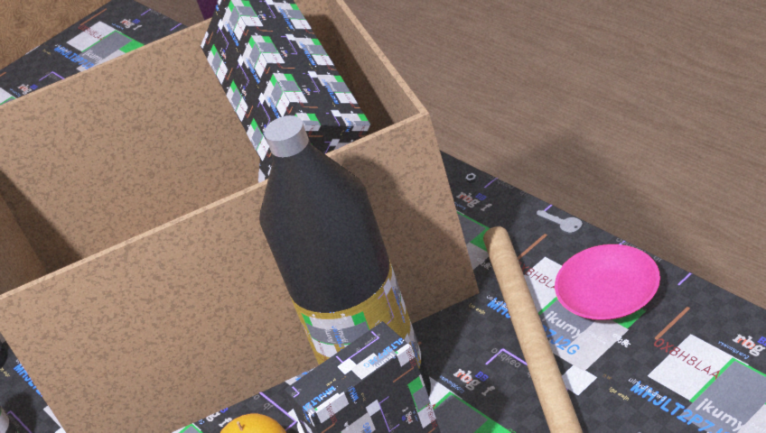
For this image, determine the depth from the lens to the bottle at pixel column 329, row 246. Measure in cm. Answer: 96.4 centimetres
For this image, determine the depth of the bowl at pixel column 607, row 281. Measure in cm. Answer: 117.0 centimetres
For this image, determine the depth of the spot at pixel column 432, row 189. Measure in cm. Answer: 111.4 centimetres
